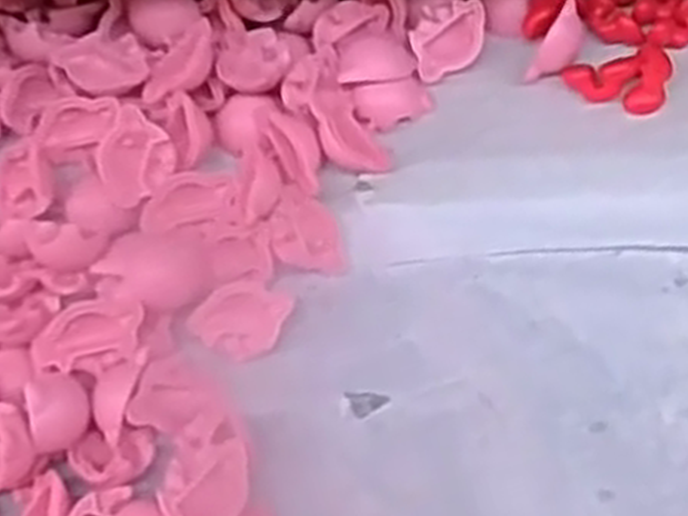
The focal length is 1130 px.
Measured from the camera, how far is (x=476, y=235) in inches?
17.63

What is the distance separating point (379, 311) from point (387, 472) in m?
0.064

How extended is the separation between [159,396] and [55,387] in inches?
1.40

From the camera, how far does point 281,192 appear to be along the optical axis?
1.491 ft

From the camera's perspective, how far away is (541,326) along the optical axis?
432mm

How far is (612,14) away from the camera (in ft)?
1.490

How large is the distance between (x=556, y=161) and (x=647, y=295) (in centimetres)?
6.6

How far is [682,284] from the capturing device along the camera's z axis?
0.429 meters

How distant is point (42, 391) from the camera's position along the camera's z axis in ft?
1.385

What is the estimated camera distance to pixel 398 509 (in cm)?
41.3

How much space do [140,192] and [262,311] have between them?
68 mm

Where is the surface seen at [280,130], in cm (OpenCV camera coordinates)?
(-2.3, -5.0, 44.9)

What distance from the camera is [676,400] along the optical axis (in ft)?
1.368

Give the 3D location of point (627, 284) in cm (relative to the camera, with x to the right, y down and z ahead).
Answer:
(11.2, 1.1, 43.3)

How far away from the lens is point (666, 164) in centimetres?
44.0

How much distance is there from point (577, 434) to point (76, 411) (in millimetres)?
179

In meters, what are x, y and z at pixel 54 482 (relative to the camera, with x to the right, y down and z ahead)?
(-0.098, 0.078, 0.429)

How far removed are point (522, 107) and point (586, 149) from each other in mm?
32
